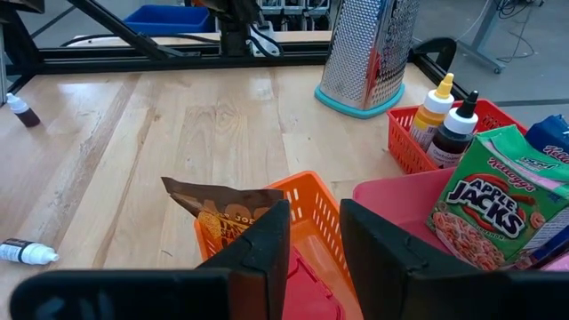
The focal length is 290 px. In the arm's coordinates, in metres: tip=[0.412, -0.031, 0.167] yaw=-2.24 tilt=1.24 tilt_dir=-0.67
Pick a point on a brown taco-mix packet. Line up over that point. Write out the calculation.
Brown taco-mix packet: pixel (226, 208)
Going straight down, the gripper lands at: (303, 307)
Error right in the picture ~ -0.048 m
Error up in the picture ~ 0.049 m
Picture right, in the arm's axes = (cos(yaw), sin(yaw)) = (cos(-2.24), sin(-2.24)) = (-0.620, -0.784)
Picture up, in the arm's axes = (-sin(yaw), cos(yaw)) = (0.784, -0.620)
Move = error right * picture right + error up * picture up = -0.048 * (-0.620, -0.784) + 0.049 * (0.784, -0.620) = (0.068, 0.007) m
Target = tip + move = (0.412, -0.031) + (0.068, 0.007) = (0.480, -0.024) m
Length of the move = sqrt(0.068**2 + 0.007**2) = 0.068 m
Lined up to begin with (within 0.02 m)? 0.068 >= 0.02, so no
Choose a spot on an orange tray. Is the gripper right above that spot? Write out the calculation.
Orange tray: pixel (315, 209)
Going straight down, the gripper lands at: (303, 307)
Error right in the picture ~ 0.018 m
Error up in the picture ~ 0.110 m
Picture right, in the arm's axes = (cos(yaw), sin(yaw)) = (cos(-2.24), sin(-2.24)) = (-0.620, -0.784)
Picture up, in the arm's axes = (-sin(yaw), cos(yaw)) = (0.784, -0.620)
Move = error right * picture right + error up * picture up = 0.018 * (-0.620, -0.784) + 0.110 * (0.784, -0.620) = (0.075, -0.082) m
Target = tip + move = (0.412, -0.031) + (0.075, -0.082) = (0.487, -0.113) m
Length of the move = sqrt(0.075**2 + (-0.082)**2) = 0.111 m
Lined up (within 0.02 m)? 0.111 >= 0.02, so no
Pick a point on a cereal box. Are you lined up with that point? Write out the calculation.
Cereal box: pixel (500, 212)
Going straight down, the gripper lands at: (303, 307)
Error right in the picture ~ 0.158 m
Error up in the picture ~ 0.076 m
Picture right, in the arm's axes = (cos(yaw), sin(yaw)) = (cos(-2.24), sin(-2.24)) = (-0.620, -0.784)
Picture up, in the arm's axes = (-sin(yaw), cos(yaw)) = (0.784, -0.620)
Move = error right * picture right + error up * picture up = 0.158 * (-0.620, -0.784) + 0.076 * (0.784, -0.620) = (-0.038, -0.171) m
Target = tip + move = (0.412, -0.031) + (-0.038, -0.171) = (0.374, -0.202) m
Length of the move = sqrt((-0.038)**2 + (-0.171)**2) = 0.175 m
Lined up (within 0.02 m)? 0.175 >= 0.02, so no
